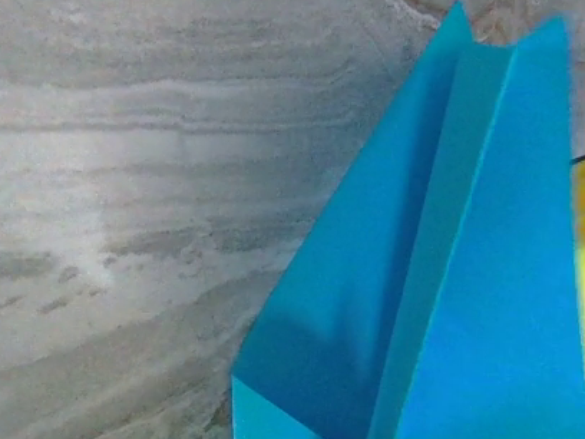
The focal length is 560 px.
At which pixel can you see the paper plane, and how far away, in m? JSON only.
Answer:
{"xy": [458, 291], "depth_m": 0.097}

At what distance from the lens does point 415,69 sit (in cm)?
11.5

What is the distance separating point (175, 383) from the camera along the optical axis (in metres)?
0.087

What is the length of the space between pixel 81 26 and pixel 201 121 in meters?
0.020

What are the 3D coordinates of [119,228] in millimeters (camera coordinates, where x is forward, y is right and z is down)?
(78, -23, 1)

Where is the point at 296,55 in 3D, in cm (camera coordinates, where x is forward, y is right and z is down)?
(9.5, 0.1, -2.7)

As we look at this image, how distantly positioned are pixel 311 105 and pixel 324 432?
55mm

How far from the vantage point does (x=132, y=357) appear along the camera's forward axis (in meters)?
0.082

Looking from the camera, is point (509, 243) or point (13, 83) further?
point (509, 243)

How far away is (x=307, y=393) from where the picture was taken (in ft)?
0.297

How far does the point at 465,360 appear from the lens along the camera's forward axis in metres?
0.098

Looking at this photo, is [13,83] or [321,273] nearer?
[13,83]

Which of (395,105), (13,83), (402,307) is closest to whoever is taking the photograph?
(13,83)

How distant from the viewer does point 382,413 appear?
0.264 ft

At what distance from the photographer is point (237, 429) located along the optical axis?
0.096 meters

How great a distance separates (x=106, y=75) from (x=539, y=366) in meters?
0.085

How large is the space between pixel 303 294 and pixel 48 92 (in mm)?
49

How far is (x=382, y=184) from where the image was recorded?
0.103 meters
